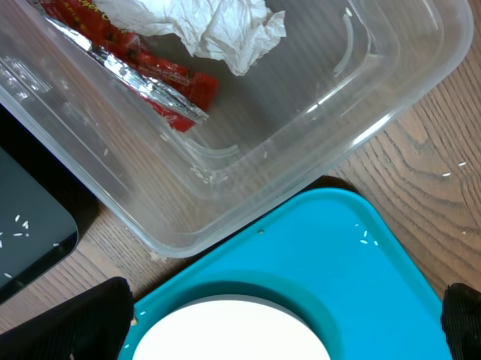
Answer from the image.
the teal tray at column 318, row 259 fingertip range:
197 mm
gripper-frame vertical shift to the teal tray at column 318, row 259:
down: 117 mm
